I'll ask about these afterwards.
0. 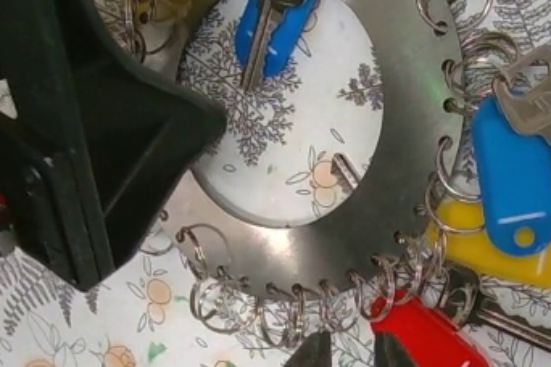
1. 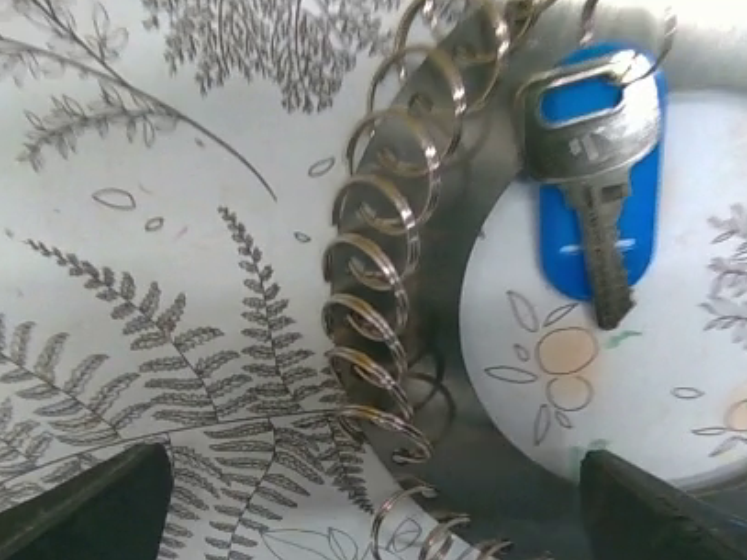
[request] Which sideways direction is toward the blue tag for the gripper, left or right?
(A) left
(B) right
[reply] B
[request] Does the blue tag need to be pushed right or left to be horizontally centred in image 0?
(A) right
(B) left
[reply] B
